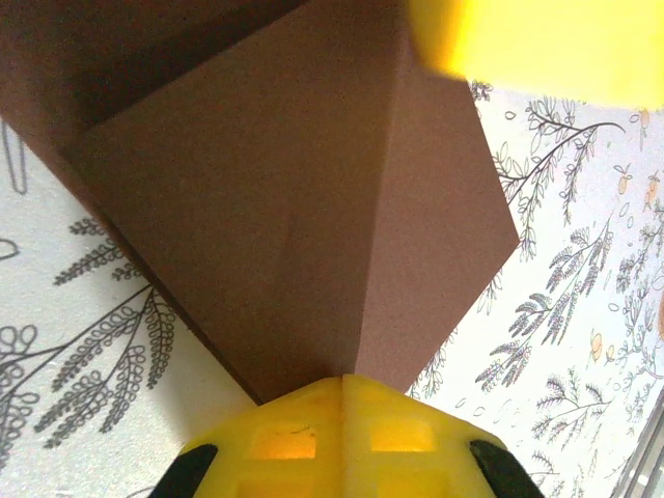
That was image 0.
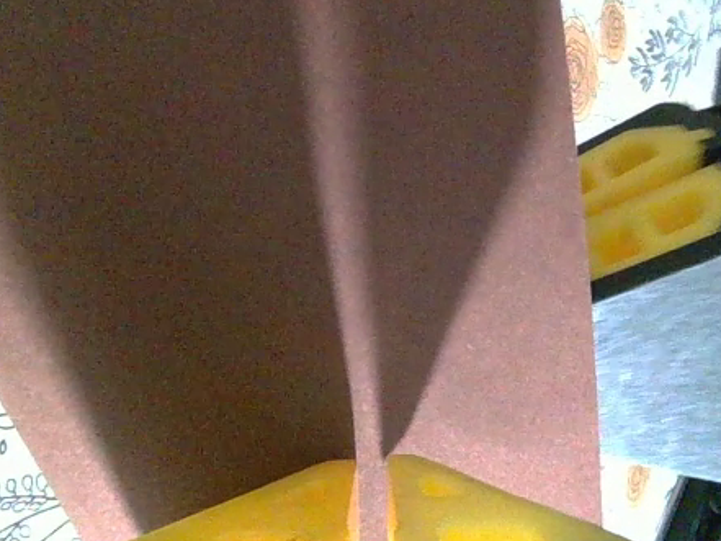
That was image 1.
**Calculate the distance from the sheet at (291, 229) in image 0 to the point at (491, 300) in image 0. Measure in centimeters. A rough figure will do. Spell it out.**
eight centimetres

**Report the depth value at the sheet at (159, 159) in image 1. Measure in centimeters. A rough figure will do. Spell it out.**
nine centimetres

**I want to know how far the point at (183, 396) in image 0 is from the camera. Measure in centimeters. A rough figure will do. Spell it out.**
seven centimetres

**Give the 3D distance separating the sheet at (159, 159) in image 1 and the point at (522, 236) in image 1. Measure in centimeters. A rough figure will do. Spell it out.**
six centimetres

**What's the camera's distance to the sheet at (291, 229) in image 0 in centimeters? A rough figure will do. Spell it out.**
eight centimetres

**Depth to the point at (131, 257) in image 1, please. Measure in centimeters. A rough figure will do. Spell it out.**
nine centimetres

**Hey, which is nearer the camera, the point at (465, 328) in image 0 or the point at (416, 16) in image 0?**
the point at (416, 16) in image 0

